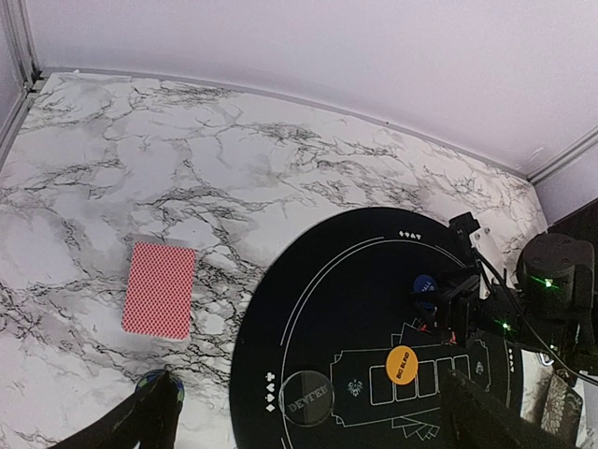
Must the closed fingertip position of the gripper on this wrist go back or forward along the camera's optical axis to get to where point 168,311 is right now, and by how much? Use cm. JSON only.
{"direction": "forward", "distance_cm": 17.8}

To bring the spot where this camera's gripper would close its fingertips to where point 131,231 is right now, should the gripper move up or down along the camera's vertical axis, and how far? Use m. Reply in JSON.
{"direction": "up", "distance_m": 0.052}

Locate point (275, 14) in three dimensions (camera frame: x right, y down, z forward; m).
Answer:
(-0.040, -0.291, 0.356)

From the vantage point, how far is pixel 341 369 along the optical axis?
32.3 centimetres

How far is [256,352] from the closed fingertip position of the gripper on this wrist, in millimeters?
224

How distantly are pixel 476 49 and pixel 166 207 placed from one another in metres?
0.52

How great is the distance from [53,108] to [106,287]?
271 mm

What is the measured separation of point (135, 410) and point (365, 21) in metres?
0.47

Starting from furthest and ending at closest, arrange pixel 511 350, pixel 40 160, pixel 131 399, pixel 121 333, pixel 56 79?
pixel 511 350 > pixel 56 79 > pixel 40 160 > pixel 121 333 > pixel 131 399

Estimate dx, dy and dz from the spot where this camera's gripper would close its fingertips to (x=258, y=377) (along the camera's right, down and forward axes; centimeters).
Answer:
(-4.7, 9.3, 19.6)

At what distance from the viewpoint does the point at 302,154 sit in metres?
0.43

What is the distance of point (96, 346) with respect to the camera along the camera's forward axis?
0.800ft

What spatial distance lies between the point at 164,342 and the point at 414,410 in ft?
0.98

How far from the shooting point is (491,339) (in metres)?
0.42

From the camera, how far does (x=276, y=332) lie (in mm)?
316

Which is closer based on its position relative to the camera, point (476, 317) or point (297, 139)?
point (476, 317)

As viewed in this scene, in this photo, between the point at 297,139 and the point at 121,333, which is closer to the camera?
the point at 121,333

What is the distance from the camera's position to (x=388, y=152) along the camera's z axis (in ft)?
1.66

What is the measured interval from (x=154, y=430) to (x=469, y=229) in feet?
1.08

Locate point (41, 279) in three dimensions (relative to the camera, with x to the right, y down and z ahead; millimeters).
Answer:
(-270, 50, 243)

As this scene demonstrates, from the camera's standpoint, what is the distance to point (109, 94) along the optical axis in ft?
1.17

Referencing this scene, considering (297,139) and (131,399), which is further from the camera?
(297,139)

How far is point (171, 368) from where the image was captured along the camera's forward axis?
26.5cm

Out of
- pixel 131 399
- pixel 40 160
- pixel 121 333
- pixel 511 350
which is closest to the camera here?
pixel 131 399

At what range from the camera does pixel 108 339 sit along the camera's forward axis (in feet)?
0.82

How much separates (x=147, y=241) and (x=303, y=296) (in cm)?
18.0

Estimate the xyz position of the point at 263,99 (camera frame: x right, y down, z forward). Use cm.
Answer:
(-6.3, -20.1, 45.3)
